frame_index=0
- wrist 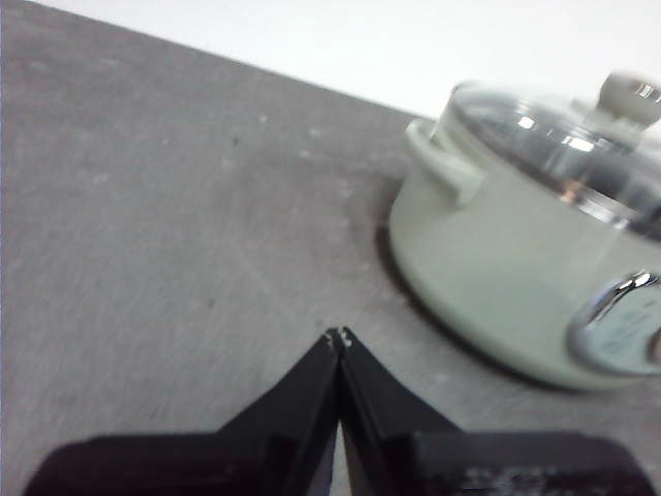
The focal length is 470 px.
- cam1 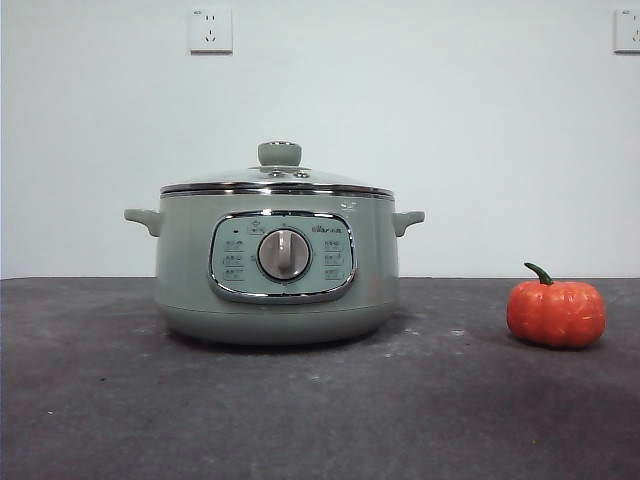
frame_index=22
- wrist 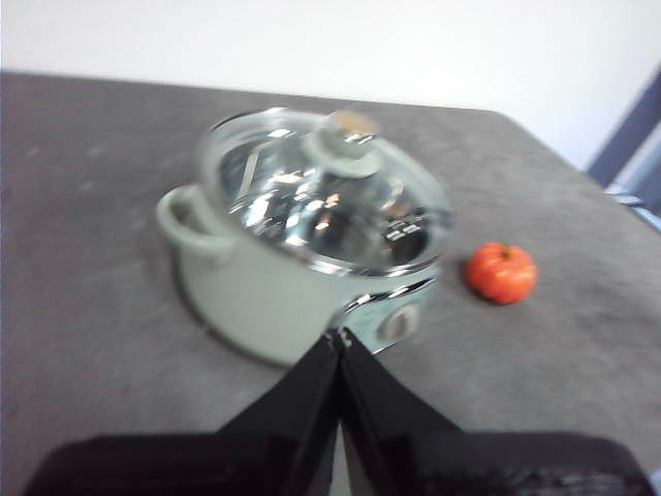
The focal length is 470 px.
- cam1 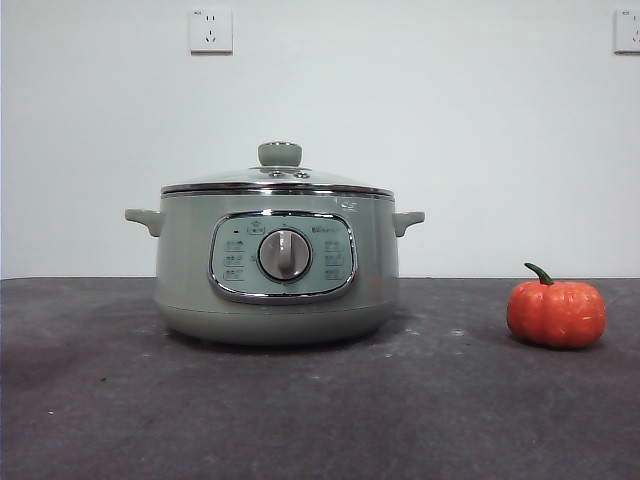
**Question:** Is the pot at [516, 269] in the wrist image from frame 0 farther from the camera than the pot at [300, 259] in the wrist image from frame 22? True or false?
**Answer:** false

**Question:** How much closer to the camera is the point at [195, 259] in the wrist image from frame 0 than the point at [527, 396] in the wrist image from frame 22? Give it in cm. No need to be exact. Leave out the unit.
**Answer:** 16

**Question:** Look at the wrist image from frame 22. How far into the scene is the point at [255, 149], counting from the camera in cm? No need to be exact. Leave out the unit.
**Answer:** 47

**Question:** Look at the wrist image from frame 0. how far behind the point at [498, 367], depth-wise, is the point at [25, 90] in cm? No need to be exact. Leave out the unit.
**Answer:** 10

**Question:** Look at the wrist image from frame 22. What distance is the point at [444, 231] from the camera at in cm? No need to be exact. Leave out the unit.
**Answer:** 44

